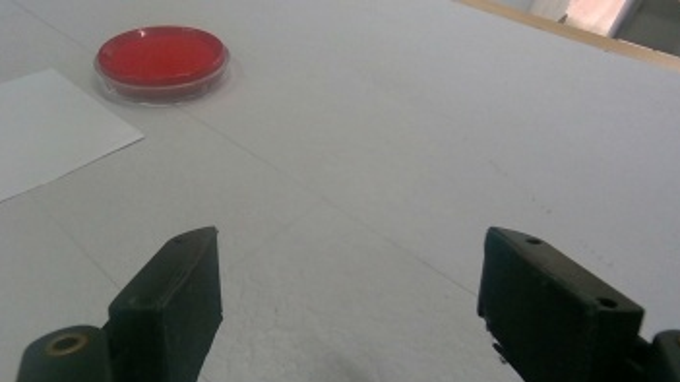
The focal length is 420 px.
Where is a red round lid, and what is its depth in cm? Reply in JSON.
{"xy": [161, 55], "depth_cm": 25.9}
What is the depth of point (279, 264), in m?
0.168
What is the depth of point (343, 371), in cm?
14.0
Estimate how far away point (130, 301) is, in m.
0.069
